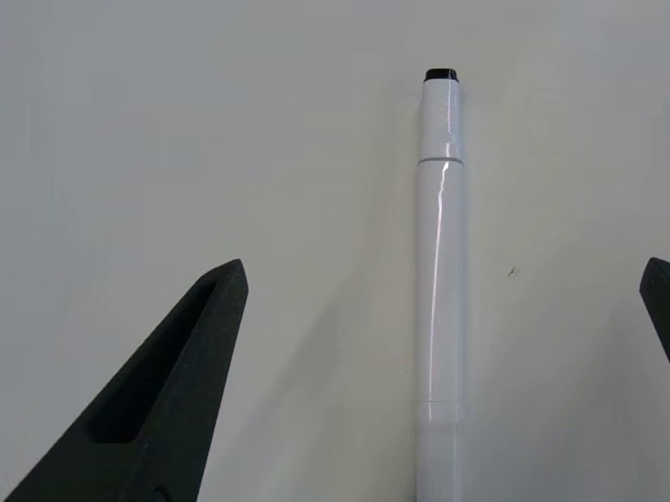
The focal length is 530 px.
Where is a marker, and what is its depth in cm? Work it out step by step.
Pixel: (441, 157)
Opposite edges: (418, 297), (463, 297)
Size in the image = 463 - 418 = 45 px
Physical size ≈ 1.5 cm
Depth = focal length · physical size / size in the image = 530 · 1.5 / 45 = 17.7 cm
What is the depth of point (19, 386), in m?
0.181
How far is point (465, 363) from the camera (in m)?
0.176
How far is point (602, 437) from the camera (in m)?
0.169
